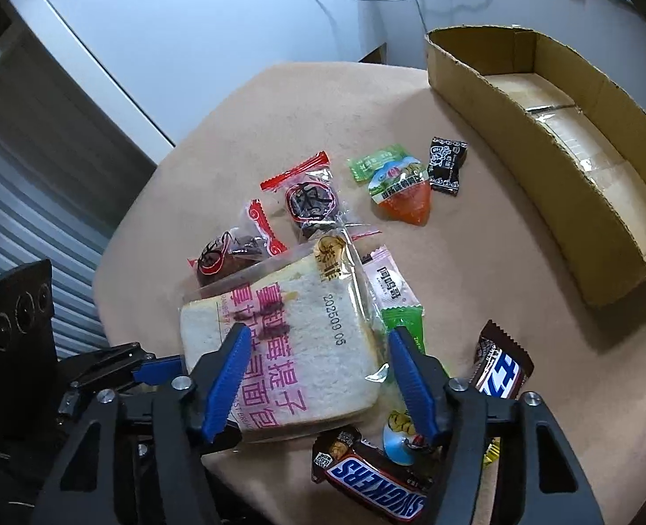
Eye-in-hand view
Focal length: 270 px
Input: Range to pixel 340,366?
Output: 0.106 metres
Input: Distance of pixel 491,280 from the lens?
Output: 0.137 metres
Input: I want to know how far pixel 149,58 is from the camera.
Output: 0.237 metres
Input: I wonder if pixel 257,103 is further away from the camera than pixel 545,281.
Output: yes
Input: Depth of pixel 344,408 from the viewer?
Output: 0.102 metres
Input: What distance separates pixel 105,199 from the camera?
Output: 0.384 metres
